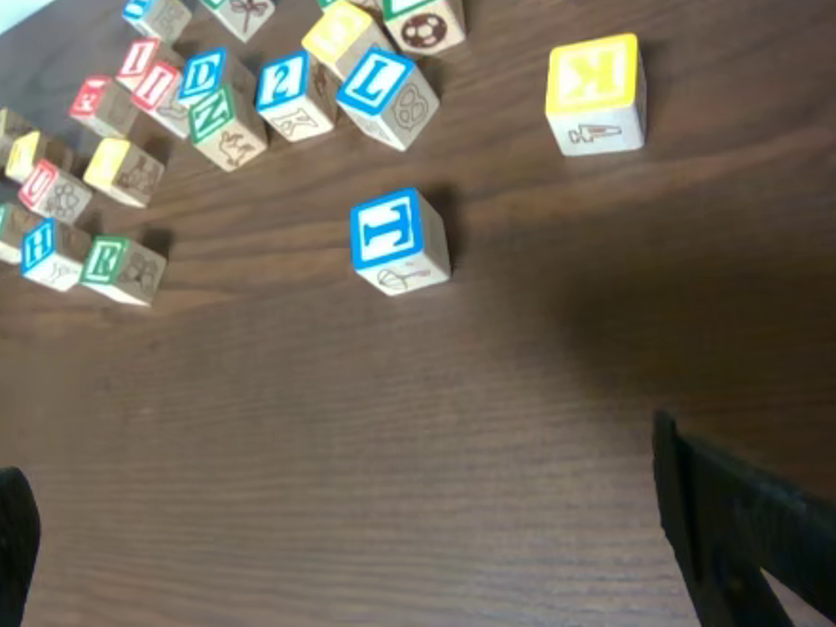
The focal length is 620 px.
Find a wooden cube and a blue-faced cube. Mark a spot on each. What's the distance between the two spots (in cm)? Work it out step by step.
Wooden cube: at (598, 84), depth ≈ 21.7 cm
Blue-faced cube: at (400, 254), depth ≈ 23.5 cm
Offset across the image ≈ 9.1 cm
Depth offset = 23.5 − 21.7 = 1.8 cm
Distance = √(offset across the image² + depth offset²) = √(9.1² + 1.8²) = 9.3 cm
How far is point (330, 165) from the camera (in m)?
0.313
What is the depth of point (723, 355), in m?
0.194
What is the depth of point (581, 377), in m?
0.214
